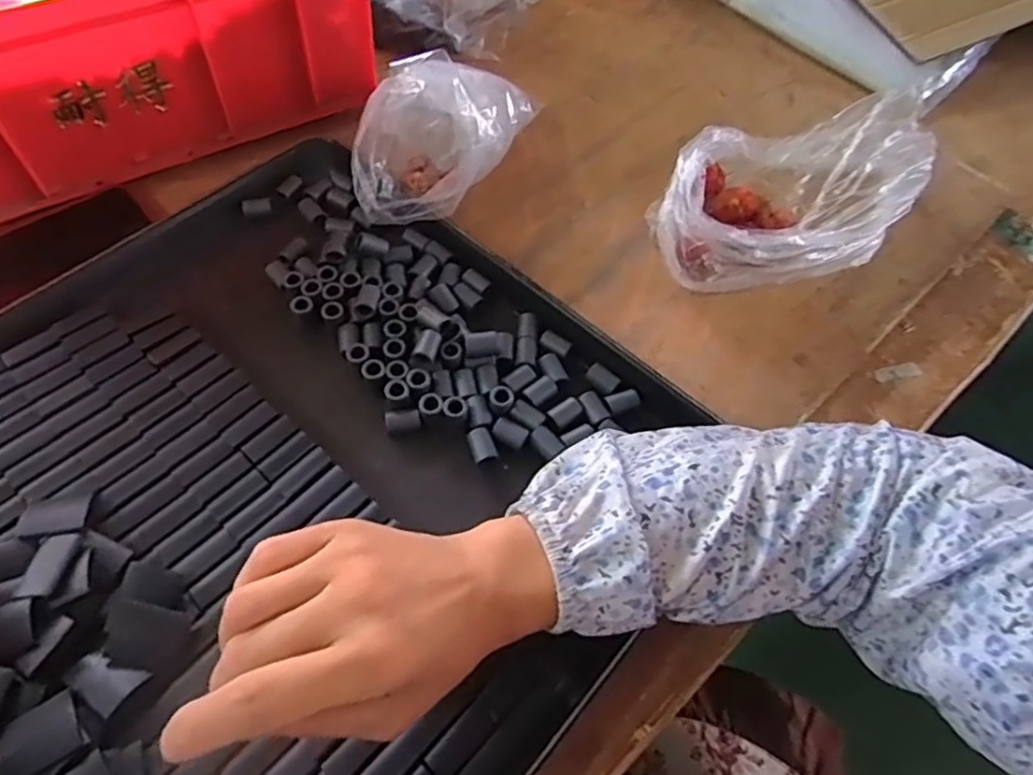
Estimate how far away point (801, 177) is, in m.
0.462
